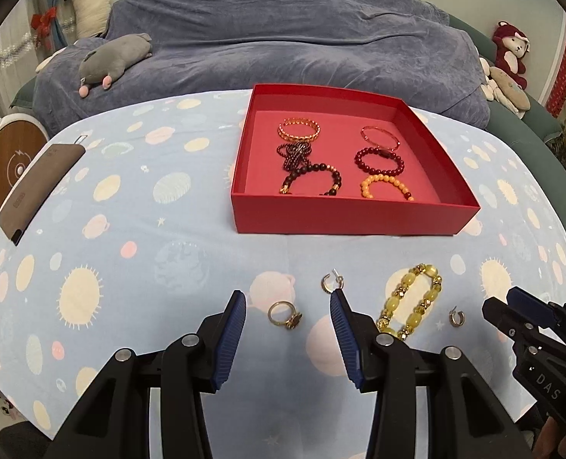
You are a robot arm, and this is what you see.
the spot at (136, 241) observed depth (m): 0.200
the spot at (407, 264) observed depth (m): 0.201
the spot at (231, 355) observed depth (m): 0.085
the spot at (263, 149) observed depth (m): 0.280
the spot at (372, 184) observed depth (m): 0.254
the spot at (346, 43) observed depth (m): 0.879
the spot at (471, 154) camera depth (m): 0.335
